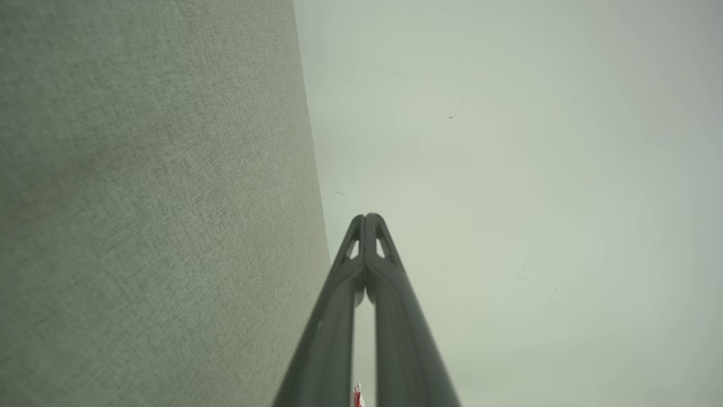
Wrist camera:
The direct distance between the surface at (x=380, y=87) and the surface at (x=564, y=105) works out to 302 millimeters.
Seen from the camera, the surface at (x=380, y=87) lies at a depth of 443 millimeters.
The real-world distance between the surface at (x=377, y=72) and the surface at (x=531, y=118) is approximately 265 millimeters.
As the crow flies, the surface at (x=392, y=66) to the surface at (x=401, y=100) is 53 millimeters.
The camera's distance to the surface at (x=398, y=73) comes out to 434 millimeters.
